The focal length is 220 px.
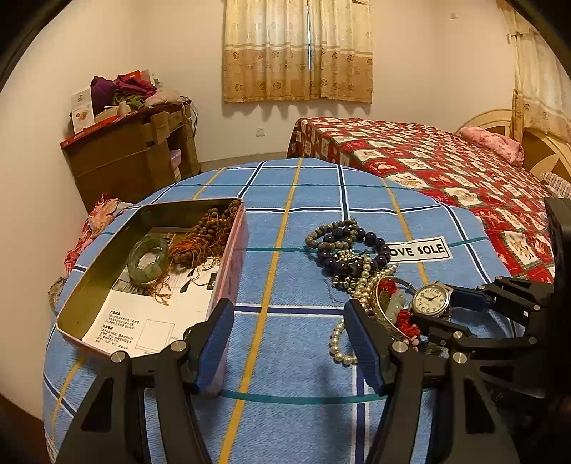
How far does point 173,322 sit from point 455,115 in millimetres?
3089

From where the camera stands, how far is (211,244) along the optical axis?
227 mm

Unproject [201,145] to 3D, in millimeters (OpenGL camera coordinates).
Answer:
(-869, 1019, -1933)

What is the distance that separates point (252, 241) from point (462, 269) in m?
0.246

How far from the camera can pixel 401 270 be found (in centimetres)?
20.5

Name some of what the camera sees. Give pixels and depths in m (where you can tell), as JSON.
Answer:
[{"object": "red quilt", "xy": [428, 161], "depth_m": 0.511}, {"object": "brown cabinet", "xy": [129, 157], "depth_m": 0.848}, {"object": "pink tin", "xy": [228, 271], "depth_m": 0.168}, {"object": "green bangle", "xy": [148, 259]}]

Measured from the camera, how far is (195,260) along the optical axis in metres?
0.215

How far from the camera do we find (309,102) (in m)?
1.849

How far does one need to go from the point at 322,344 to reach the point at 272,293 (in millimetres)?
66

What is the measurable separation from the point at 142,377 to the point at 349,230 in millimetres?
232

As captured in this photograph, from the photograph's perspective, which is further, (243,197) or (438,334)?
(243,197)

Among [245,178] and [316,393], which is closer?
[316,393]

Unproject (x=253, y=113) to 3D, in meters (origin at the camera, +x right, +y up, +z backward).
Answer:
(-0.329, 1.283, -1.838)

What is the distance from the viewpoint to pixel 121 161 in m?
0.844

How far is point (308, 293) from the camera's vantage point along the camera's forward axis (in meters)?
0.192

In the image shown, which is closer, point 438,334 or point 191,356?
point 191,356

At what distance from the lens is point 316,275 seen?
0.207 m

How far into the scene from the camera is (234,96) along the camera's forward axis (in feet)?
5.366
